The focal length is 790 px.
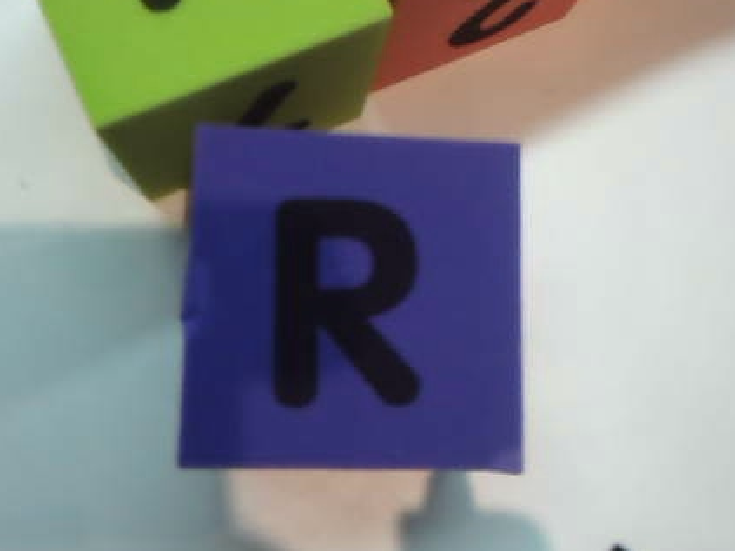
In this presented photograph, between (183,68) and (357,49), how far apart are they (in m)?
0.030

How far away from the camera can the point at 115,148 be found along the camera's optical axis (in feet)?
0.420

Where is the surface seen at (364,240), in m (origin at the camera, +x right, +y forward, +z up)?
(-0.001, 0.119, 0.005)

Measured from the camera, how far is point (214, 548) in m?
0.160

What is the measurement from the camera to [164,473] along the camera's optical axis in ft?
0.526

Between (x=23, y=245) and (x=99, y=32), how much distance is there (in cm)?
6.2

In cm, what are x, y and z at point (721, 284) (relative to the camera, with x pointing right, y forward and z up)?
(8.0, 17.9, -0.2)

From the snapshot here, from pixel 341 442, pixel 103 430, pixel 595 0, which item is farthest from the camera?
pixel 595 0

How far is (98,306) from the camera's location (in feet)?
0.534

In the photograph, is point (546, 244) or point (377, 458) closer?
point (377, 458)

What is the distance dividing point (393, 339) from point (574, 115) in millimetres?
90

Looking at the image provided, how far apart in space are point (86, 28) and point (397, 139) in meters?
0.050

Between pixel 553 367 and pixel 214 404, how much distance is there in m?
0.086

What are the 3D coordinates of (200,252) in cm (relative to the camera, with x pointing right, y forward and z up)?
(-2.5, 11.6, 0.3)

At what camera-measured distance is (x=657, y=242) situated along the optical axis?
0.586ft

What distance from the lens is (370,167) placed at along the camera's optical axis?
0.121m

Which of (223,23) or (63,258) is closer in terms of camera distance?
(223,23)

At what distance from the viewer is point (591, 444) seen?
0.171 m

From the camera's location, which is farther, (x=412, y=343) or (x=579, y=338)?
(x=579, y=338)

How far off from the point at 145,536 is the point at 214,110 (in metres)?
0.086

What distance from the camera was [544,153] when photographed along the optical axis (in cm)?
17.8

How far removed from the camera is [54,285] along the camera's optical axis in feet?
0.533

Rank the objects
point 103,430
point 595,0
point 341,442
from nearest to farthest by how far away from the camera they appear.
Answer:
point 341,442
point 103,430
point 595,0
